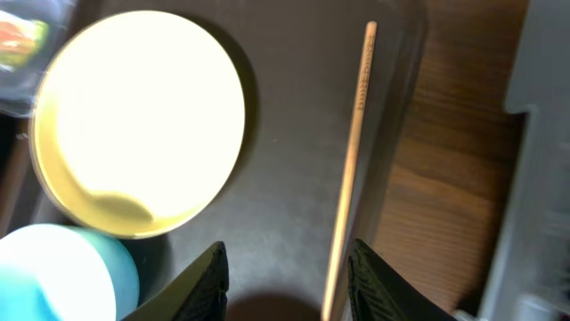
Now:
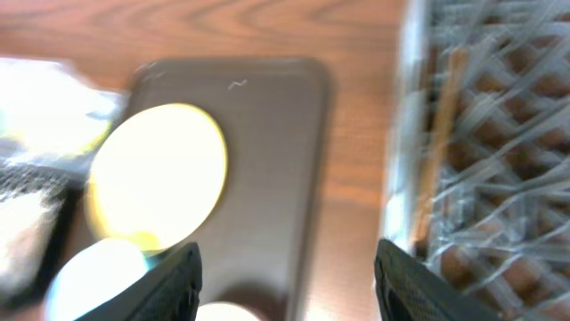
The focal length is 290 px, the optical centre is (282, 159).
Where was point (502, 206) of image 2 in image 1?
out of view
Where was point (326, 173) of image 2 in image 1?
[397, 157]
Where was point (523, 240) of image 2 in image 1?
out of view
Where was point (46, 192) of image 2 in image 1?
out of view
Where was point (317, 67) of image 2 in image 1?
out of view
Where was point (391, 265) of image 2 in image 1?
on the gripper
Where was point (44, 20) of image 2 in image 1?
out of view
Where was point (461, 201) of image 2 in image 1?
out of view
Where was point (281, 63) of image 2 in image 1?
out of view
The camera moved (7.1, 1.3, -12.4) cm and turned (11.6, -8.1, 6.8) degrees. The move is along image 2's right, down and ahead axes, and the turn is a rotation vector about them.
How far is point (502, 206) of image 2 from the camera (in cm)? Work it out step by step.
Same point in image 1: out of view, so can't triangulate
Depth ≈ 26.4 cm
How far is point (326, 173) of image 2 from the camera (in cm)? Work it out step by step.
Same point in image 1: (397, 157)
Lens distortion: small
Without the rotation = (397, 157) rotated by (-11.6, 8.1, -6.8) degrees = (452, 201)
Shift in x = 452 - 326 = 126 px
Pixels from centre = 452 - 282 = 170 px
Depth = (focal length * move right - pixels from centre * move ahead) / shift = (290 * 7.1 - 170 * (-12.4)) / 126 = (2059 - (-2108)) / 126 = 4167 / 126 = 33.1 cm
